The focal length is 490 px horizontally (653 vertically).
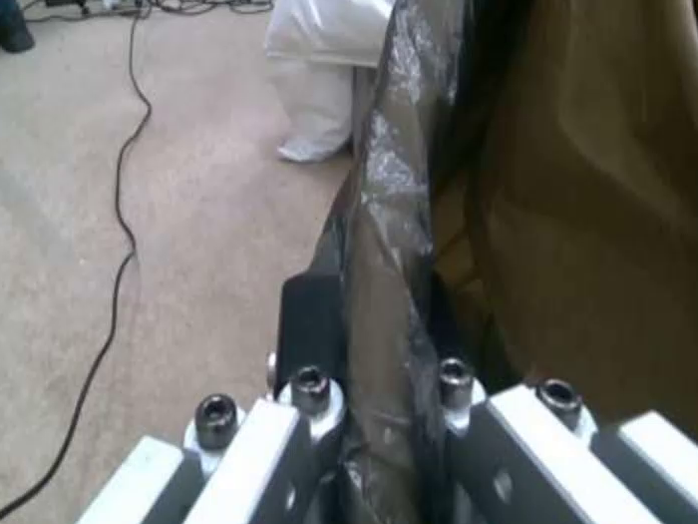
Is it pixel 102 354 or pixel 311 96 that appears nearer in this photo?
pixel 102 354

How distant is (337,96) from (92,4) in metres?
1.33

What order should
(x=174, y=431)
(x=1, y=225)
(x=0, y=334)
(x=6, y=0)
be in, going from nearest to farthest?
(x=174, y=431), (x=0, y=334), (x=1, y=225), (x=6, y=0)

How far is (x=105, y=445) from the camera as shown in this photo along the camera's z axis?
0.62 m

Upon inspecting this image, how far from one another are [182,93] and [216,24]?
452 millimetres

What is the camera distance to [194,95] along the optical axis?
1304 millimetres

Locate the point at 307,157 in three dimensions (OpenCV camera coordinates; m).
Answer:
(-0.092, -0.173, 1.076)

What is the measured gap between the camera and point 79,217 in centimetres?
93.5

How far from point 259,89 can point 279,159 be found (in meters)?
0.31

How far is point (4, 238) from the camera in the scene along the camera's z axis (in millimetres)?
885

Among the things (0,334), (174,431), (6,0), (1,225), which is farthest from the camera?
(6,0)

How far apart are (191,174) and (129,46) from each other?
716 mm

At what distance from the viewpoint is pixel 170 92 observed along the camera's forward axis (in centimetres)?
131.0

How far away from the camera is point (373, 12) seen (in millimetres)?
841

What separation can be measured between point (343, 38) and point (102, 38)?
1.10 metres

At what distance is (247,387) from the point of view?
2.260 ft

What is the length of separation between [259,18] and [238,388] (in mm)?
1312

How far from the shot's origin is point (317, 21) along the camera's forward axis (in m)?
0.90

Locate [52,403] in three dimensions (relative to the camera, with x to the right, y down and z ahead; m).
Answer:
(-0.414, 0.149, 0.658)

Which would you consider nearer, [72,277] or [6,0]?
[72,277]

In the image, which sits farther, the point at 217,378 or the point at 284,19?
the point at 284,19

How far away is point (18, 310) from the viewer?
0.76m

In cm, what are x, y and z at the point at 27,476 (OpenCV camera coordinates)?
(-40.2, 20.2, 58.7)
